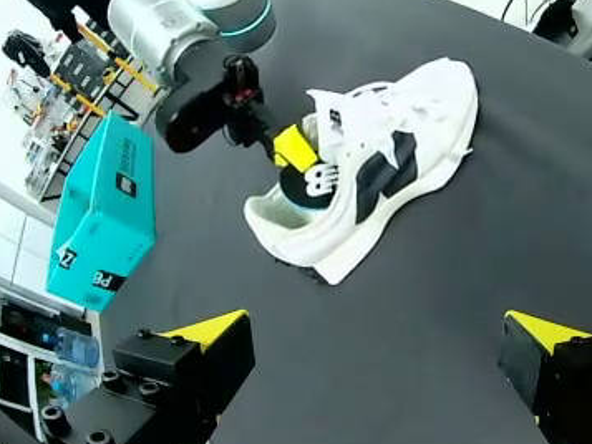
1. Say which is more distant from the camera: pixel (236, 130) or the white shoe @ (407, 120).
pixel (236, 130)
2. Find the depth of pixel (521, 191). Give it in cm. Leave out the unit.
27.9
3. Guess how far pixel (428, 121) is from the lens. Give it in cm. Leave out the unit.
30.6
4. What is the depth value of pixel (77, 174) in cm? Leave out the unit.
89.6
